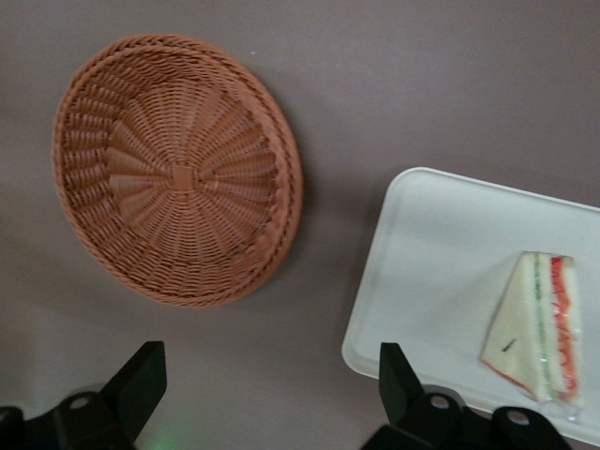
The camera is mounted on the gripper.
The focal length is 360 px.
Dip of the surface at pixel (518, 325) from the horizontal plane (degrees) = 78
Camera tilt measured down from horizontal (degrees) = 70
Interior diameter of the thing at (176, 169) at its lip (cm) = 27
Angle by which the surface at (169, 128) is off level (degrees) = 4
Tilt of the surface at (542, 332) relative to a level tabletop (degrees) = 40
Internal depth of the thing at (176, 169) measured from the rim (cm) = 4
